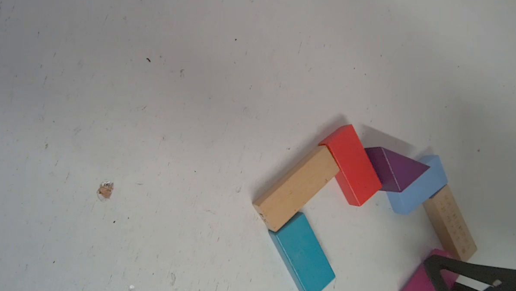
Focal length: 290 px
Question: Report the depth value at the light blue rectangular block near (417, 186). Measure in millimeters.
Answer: It's 271 mm away.

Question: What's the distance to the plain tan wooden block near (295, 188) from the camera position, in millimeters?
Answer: I'd estimate 233 mm.

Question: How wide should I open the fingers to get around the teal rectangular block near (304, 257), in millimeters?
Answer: It measures about 32 mm.

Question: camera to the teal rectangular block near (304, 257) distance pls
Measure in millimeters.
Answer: Looks like 232 mm.

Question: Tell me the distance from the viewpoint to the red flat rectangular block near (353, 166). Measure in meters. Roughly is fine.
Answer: The depth is 0.25 m.

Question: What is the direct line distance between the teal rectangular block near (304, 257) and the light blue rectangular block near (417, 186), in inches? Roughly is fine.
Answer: 5 in or so.

